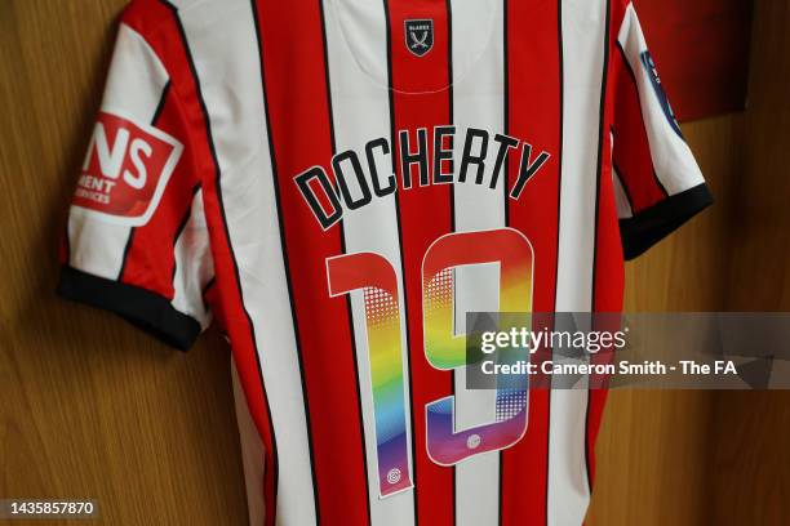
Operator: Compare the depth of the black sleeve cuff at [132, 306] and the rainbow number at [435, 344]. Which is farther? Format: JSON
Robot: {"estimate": "rainbow number"}
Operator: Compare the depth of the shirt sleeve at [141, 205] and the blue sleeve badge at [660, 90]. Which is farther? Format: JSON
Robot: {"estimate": "blue sleeve badge"}
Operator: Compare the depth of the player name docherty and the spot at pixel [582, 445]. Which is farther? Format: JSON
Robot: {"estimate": "spot at pixel [582, 445]"}
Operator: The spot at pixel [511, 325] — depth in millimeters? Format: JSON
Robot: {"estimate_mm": 1144}
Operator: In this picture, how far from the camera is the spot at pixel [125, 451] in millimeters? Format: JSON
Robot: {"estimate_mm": 1086}
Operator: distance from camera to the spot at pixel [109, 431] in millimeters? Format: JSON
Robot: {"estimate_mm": 1073}
